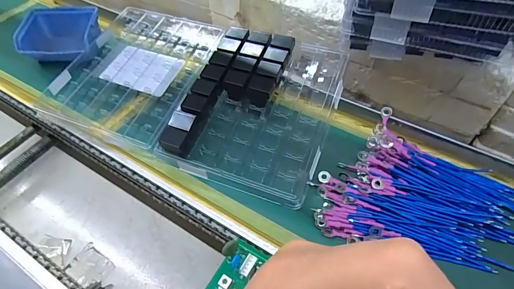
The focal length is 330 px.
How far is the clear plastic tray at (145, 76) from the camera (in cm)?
43.7
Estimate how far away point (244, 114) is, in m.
0.366
